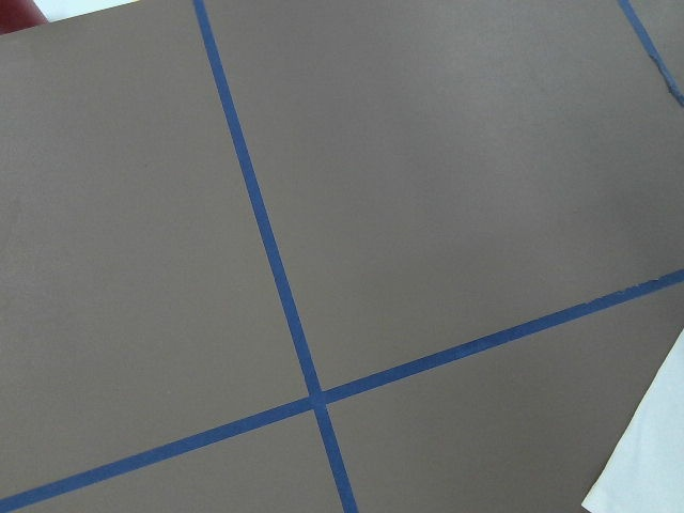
Query: Check: pixel (324, 125) nearer than 90 cm to camera?
Result: yes
Query: Estimate the distance between the camera and pixel (455, 139). Use cm.
Result: 44.6
Query: What's the depth to pixel (568, 80), in cm?
Result: 46.5
